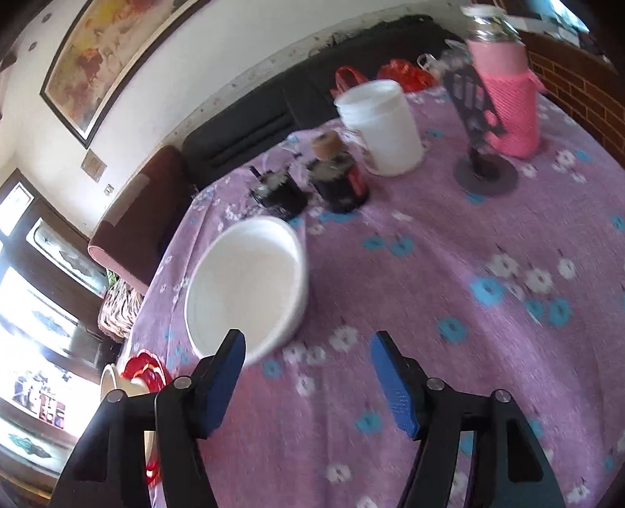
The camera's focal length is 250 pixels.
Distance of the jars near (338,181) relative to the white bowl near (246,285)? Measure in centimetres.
~15.2 centimetres
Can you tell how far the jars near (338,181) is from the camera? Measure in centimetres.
~26.6 centimetres
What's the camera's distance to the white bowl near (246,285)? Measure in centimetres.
~25.5 centimetres
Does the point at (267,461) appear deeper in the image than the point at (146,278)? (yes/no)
No
